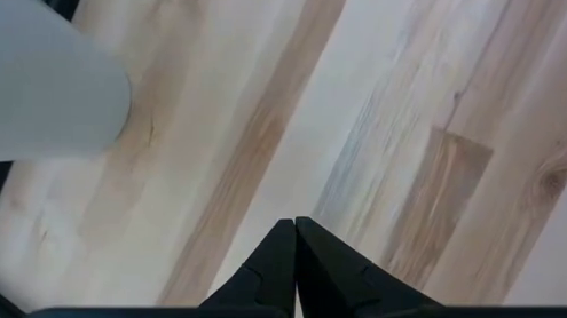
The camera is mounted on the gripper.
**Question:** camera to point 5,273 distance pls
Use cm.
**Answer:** 31.9 cm, roughly.

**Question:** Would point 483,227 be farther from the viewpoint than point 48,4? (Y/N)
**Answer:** N

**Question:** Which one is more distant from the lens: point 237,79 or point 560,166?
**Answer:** Point 237,79, I'd say.

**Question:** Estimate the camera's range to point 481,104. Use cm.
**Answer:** Roughly 24.8 cm.

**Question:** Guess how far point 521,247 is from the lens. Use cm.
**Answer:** Looks like 23.7 cm.

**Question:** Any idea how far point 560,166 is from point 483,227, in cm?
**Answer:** 5.7 cm or so.

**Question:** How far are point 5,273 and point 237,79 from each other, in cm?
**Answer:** My estimate is 27.9 cm.

